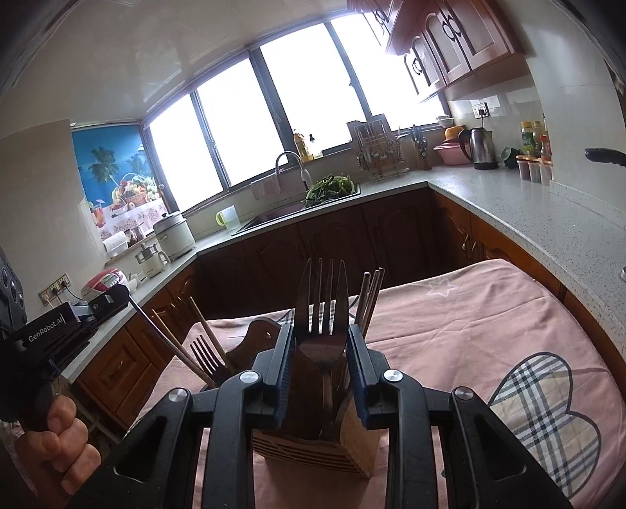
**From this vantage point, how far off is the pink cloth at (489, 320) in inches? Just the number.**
11.8

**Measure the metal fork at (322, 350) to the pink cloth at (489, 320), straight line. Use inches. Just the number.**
12.7

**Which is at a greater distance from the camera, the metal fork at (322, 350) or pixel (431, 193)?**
pixel (431, 193)

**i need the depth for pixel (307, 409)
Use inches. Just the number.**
6.3

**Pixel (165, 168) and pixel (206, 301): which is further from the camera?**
pixel (165, 168)

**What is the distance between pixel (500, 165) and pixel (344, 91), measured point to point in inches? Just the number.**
49.9

